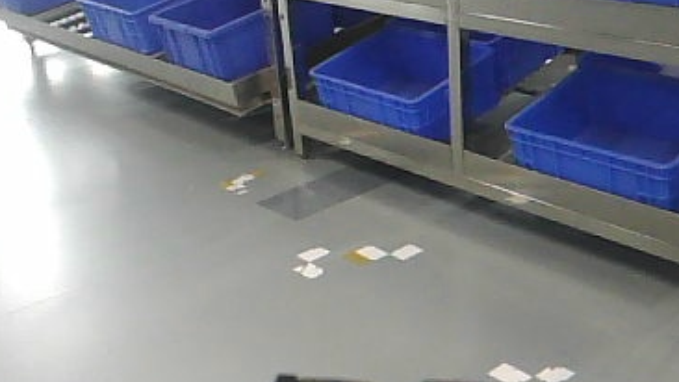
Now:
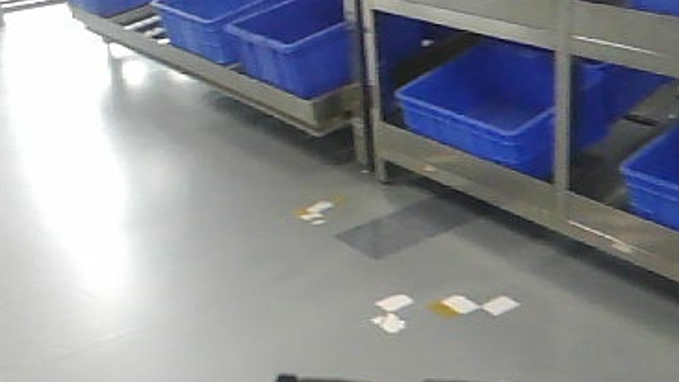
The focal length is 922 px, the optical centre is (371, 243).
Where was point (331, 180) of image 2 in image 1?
[253, 156]
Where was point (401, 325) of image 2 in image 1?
[319, 272]
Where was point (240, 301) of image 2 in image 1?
[173, 258]
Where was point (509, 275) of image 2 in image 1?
[415, 227]
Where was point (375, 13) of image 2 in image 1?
[289, 0]
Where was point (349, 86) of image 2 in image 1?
[267, 68]
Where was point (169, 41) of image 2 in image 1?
[93, 35]
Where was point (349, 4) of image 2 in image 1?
out of view
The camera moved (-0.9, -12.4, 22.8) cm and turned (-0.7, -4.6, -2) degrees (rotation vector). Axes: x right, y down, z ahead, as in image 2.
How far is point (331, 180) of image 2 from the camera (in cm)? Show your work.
Same point in image 1: (253, 156)
Lens distortion: small
With the camera's turn undone = (253, 156) rotated by (0.7, 4.6, 2) degrees = (331, 142)
Shift in y = 142 - 180 = -38 px
Pixels from centre = 142 - 243 = -101 px
Depth = (focal length * move down - pixels from centre * move ahead) / shift = (922 * (-12.4) - (-101) * 22.8) / (-38) = (-11432.8 - (-2302.8)) / (-38) = -9130 / (-38) = 240.3 cm
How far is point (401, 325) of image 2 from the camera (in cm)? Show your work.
Same point in image 1: (319, 272)
Lens distortion: small
With the camera's turn undone = (319, 272) rotated by (0.7, 4.6, 2) degrees = (392, 260)
Shift in y = 260 - 325 = -65 px
Pixels from centre = 260 - 243 = 17 px
Depth = (focal length * move down - pixels from centre * move ahead) / shift = (922 * (-12.4) - 17 * 22.8) / (-65) = (-11432.8 - 387.6) / (-65) = -11820.4 / (-65) = 181.9 cm
